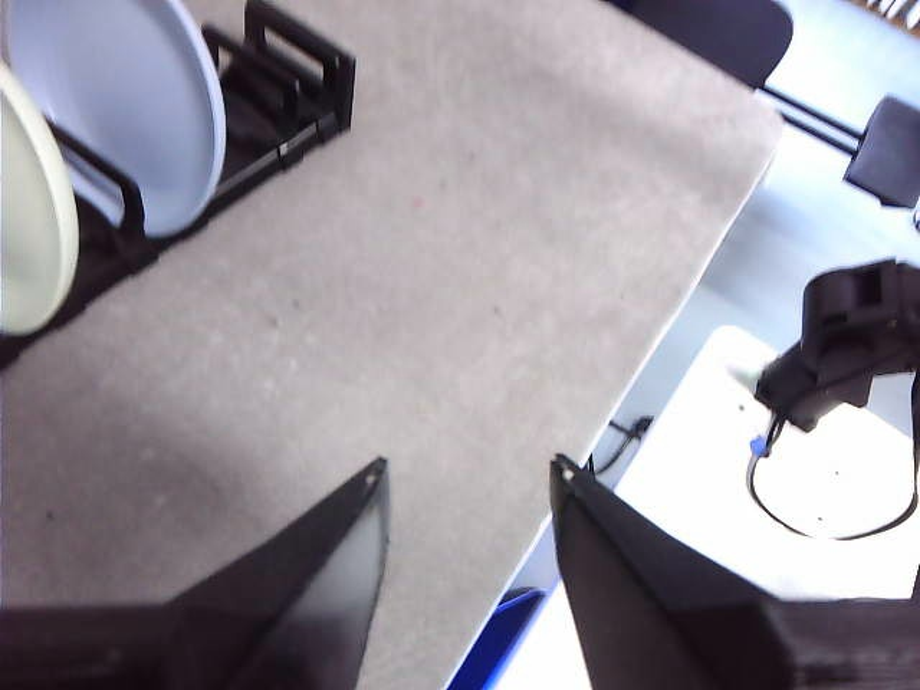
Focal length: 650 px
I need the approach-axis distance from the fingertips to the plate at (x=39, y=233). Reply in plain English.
In the pointing direction, the distance still to close between the jaws and the plate at (x=39, y=233) is 28.8 centimetres.
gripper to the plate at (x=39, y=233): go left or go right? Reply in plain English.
Relative to the end effector, the plate at (x=39, y=233) falls on the left.
